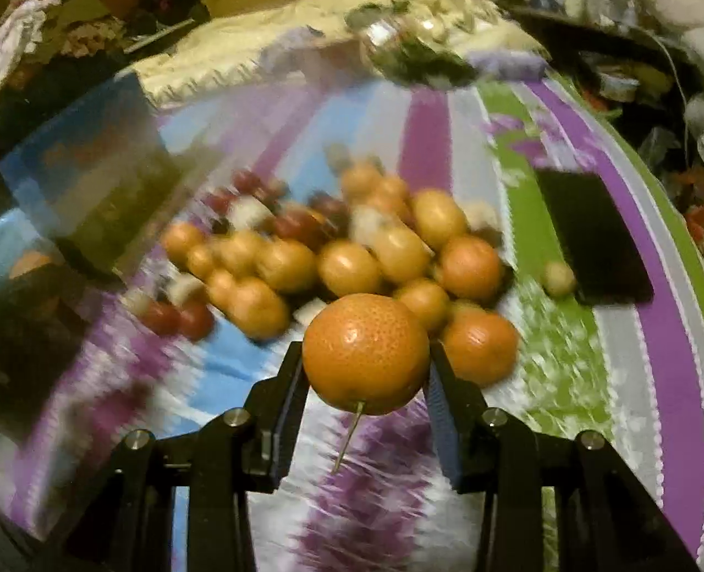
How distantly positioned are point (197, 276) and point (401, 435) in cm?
20.5

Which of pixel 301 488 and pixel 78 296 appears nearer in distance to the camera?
pixel 301 488

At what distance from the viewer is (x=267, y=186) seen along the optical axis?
342 mm

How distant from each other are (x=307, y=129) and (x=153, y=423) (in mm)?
425

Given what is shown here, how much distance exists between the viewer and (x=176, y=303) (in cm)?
25.4

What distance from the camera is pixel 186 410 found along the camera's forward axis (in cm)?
21.4

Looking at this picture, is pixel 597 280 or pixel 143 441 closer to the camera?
pixel 143 441

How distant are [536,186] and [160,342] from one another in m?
0.378

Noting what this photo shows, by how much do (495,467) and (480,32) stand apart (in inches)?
30.42

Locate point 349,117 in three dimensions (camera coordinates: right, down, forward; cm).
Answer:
(-0.5, -24.9, 45.8)

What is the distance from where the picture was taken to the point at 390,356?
3.96 inches

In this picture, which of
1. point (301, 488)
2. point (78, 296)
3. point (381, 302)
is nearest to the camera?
point (381, 302)

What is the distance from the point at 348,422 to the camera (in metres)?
0.196

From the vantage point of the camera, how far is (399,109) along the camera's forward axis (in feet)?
1.472

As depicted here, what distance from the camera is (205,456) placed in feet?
0.212

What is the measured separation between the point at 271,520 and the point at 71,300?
0.274 meters

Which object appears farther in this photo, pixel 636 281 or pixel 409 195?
pixel 409 195

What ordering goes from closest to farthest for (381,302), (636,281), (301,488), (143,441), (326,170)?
(143,441)
(381,302)
(301,488)
(636,281)
(326,170)

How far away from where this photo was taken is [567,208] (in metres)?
0.256

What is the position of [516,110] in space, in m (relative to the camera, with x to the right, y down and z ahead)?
(0.230, -0.245, 0.386)

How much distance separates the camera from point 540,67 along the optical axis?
477 millimetres

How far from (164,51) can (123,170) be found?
147.9 cm

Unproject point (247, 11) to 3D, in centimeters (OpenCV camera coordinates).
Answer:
(-55.4, -141.0, 126.0)
